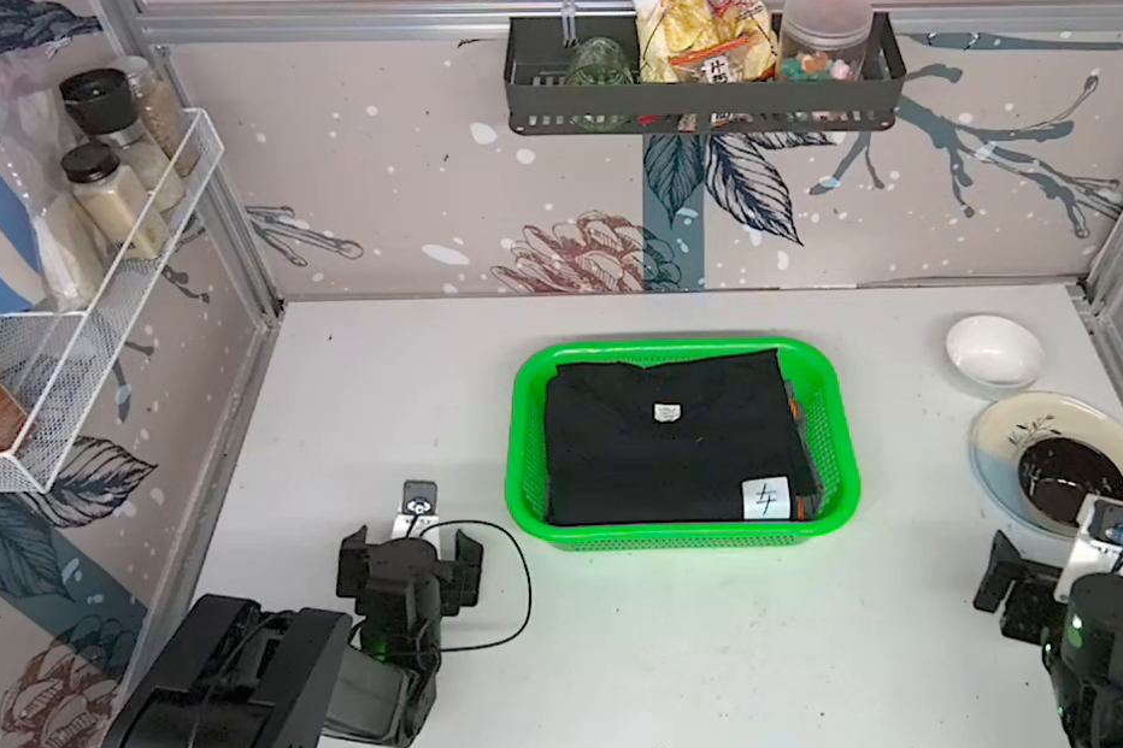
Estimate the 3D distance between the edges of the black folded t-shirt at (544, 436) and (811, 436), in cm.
31.0
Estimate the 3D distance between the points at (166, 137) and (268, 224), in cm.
31.1
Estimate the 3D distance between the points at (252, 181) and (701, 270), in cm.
61.1
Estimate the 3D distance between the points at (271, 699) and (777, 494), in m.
0.578
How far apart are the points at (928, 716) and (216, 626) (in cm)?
67.1
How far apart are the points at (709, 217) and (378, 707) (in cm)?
77.8
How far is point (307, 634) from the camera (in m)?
0.515
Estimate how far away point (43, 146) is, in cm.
74.3
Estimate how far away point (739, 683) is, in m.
0.887
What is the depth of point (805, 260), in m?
1.253
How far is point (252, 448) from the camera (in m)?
1.081
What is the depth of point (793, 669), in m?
0.898
